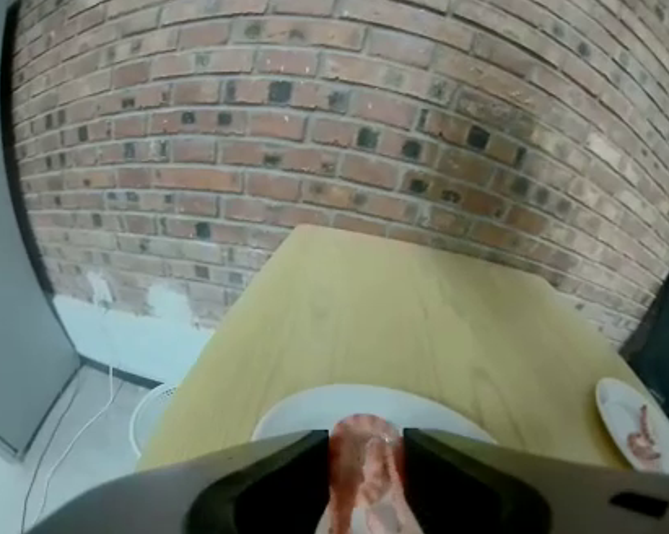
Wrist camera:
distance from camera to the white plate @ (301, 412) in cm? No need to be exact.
15

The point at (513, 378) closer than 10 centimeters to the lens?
nope

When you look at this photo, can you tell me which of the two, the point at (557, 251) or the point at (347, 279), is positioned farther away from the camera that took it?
point at (557, 251)

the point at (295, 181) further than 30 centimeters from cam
yep

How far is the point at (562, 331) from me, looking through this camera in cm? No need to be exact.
30

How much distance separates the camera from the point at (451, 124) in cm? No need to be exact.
41

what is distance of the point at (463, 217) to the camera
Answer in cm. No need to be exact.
49

